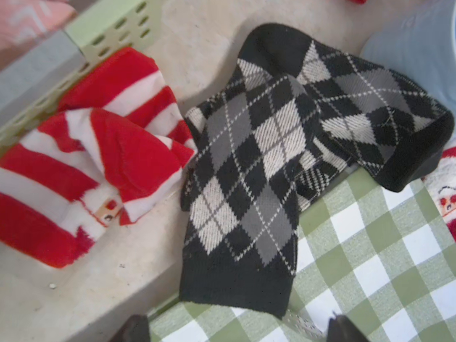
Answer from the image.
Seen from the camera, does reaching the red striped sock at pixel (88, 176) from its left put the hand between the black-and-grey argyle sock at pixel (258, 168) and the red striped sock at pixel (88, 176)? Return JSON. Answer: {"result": "no"}
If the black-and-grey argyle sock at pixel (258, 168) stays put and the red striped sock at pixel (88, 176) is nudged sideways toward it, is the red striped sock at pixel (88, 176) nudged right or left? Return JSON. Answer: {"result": "right"}
